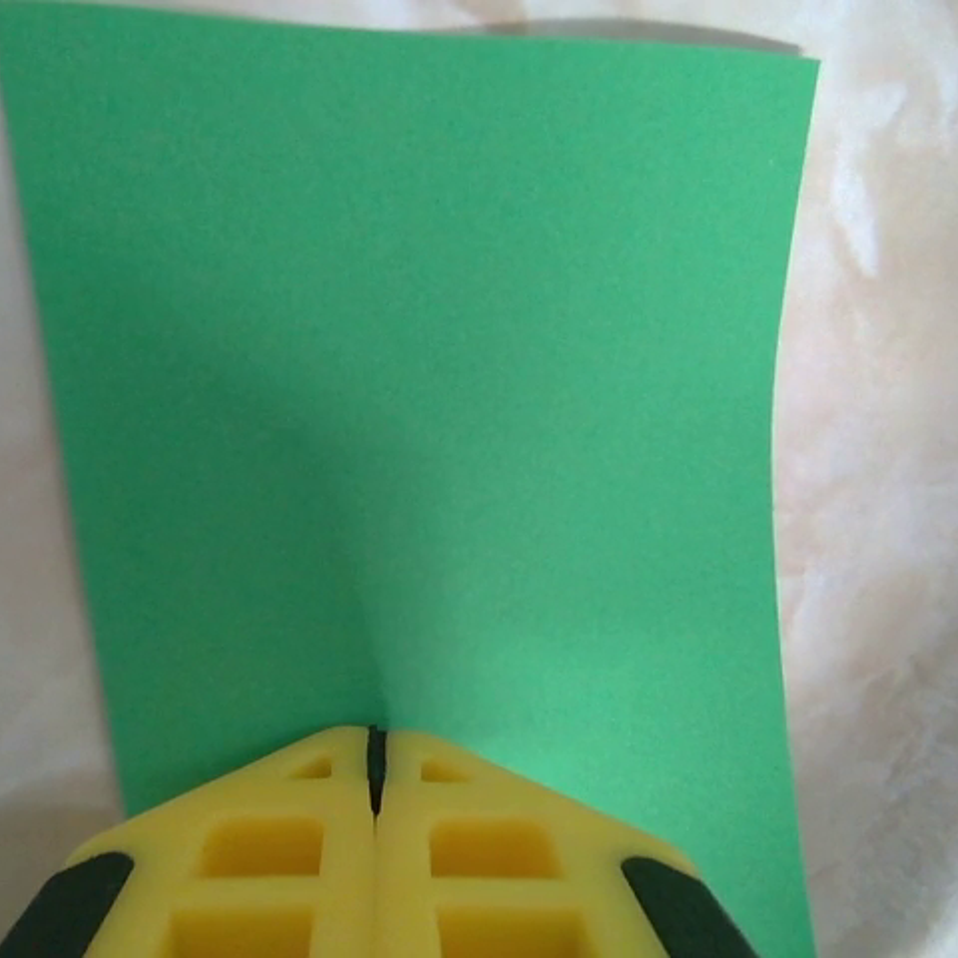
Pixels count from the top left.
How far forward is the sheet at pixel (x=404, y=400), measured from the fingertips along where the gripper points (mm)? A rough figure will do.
11

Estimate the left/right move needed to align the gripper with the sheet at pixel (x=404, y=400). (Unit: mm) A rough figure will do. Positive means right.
+3

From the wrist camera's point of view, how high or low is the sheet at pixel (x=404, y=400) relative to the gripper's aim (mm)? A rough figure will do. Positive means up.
+43

